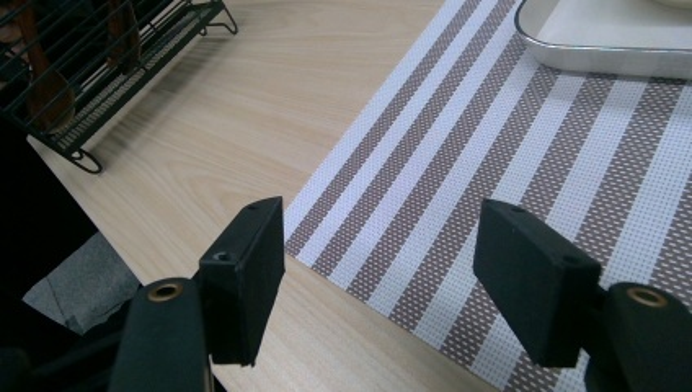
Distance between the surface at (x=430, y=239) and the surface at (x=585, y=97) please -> Approx. 9.5 cm.
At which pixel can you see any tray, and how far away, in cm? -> (x=603, y=49), 14.7 cm
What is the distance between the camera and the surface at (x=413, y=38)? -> Approx. 23.6 cm.
